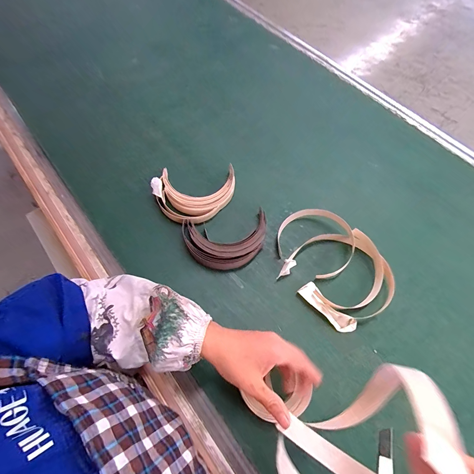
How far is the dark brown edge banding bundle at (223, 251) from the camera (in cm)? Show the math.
Edge pixels: (183, 242), (266, 227)
Physical span ≈ 16.2 cm
Span in pixels = √((266 − 183)² + (242 − 227)²) = 84 px
Focal length ≈ 270 px
Distance from the camera = focal length × physical span ÷ span in pixels = 270 × 16.2 ÷ 84 = 52.1 cm
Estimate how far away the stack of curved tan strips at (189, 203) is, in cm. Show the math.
Edge pixels: (150, 186), (235, 186)
Physical span ≈ 18.2 cm
Span in pixels = 235 − 150 = 85 px
Distance from the camera = focal length × physical span ÷ span in pixels = 270 × 18.2 ÷ 85 = 57.8 cm
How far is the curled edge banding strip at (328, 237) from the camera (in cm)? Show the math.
Edge pixels: (276, 244), (355, 244)
Physical span ≈ 15.8 cm
Span in pixels = 355 − 276 = 79 px
Distance from the camera = focal length × physical span ÷ span in pixels = 270 × 15.8 ÷ 79 = 54.0 cm
